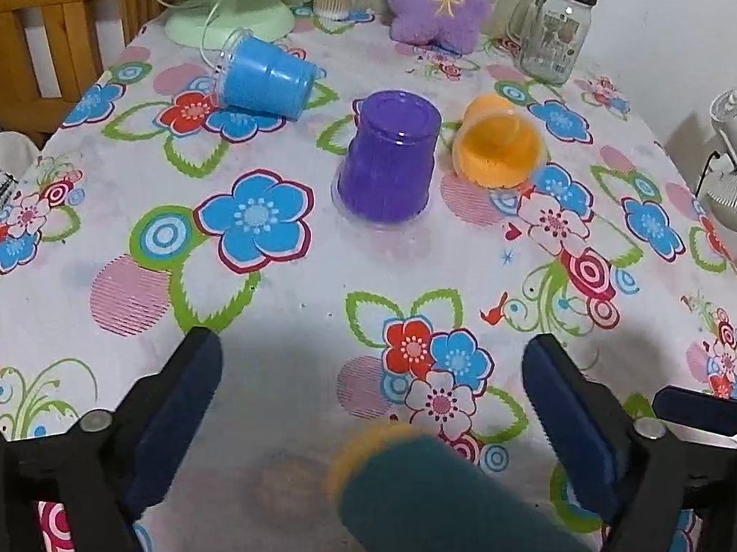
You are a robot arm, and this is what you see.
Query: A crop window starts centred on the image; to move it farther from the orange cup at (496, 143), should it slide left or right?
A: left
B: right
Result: A
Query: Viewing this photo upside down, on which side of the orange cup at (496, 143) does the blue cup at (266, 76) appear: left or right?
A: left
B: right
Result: B
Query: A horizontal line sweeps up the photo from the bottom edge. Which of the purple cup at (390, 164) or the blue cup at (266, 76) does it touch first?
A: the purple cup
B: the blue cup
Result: A
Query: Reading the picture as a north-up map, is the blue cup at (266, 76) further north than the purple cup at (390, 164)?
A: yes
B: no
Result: A
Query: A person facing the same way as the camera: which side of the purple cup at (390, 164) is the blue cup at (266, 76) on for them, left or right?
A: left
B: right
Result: A
